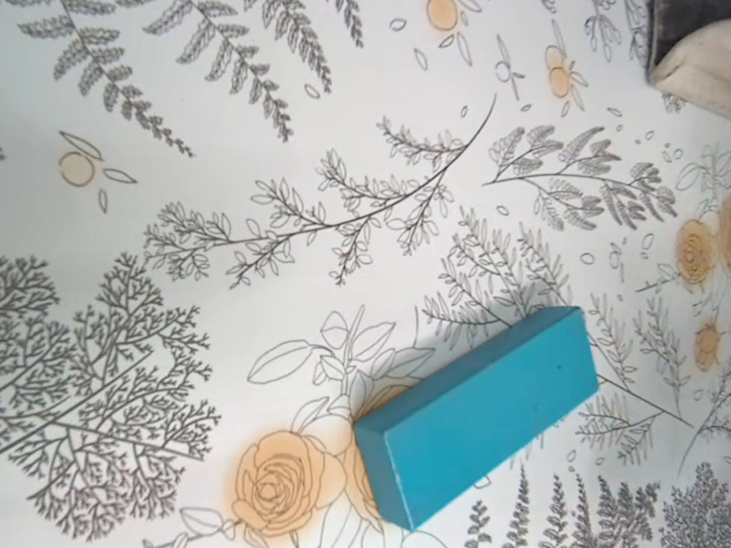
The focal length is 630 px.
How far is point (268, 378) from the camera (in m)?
0.166
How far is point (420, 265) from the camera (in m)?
0.193
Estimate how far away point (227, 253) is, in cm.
16.0
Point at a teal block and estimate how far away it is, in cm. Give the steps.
Position in the image: (475, 418)
Endpoints: (450, 363), (510, 459)
Apparent size = √((510 - 450)² + (459 - 363)²) = 113 px
Actual size ≈ 3.2 cm
Distance from the camera = focal length × actual size / apparent size = 630 × 3.2 / 113 = 17.8 cm
